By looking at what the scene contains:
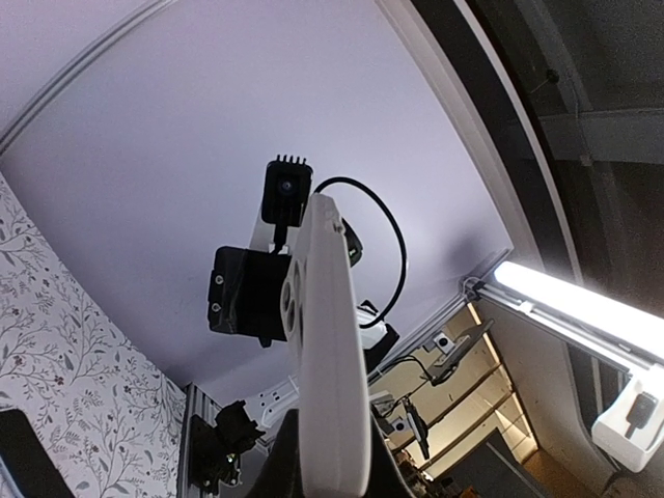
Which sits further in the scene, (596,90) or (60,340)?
(596,90)

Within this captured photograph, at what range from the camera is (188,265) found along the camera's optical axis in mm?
727

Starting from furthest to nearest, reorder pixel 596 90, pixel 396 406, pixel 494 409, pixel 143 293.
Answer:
1. pixel 494 409
2. pixel 596 90
3. pixel 396 406
4. pixel 143 293

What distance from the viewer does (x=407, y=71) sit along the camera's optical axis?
766 mm

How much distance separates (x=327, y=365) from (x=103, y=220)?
2.507 feet

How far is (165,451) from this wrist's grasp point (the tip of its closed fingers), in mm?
594

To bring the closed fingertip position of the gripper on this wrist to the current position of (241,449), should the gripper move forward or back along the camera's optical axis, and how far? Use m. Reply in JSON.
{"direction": "forward", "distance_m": 0.484}

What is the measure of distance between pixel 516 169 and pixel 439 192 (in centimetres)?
213.2

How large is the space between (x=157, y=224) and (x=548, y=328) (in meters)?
0.85

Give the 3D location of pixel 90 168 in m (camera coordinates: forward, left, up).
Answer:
(0.626, 0.506, 0.161)

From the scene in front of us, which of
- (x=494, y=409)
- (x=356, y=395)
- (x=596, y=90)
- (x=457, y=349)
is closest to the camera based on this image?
(x=356, y=395)

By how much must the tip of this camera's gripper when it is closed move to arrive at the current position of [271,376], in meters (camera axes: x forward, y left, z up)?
(0.744, 0.144, -0.278)

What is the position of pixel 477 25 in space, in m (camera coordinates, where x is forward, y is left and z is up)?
(1.636, -0.851, 1.249)

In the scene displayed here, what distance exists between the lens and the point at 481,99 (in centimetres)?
237.4

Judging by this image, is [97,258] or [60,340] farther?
[97,258]

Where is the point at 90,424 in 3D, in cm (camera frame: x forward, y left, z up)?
(39.6, 35.3, -26.8)

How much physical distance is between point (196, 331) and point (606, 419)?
0.82 meters

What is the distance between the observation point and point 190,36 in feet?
2.05

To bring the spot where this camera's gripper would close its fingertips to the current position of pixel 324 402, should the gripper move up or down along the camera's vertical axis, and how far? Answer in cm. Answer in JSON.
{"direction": "up", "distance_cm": 2.3}

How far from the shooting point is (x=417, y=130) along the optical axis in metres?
0.80

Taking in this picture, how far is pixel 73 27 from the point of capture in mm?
452

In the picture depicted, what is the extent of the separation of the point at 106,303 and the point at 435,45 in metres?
2.54

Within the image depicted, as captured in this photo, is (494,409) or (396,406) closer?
(396,406)

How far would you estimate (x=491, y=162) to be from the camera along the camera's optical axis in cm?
265.3

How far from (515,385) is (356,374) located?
5.88 m

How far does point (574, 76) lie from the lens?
5.541 ft

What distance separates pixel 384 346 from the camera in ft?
1.95
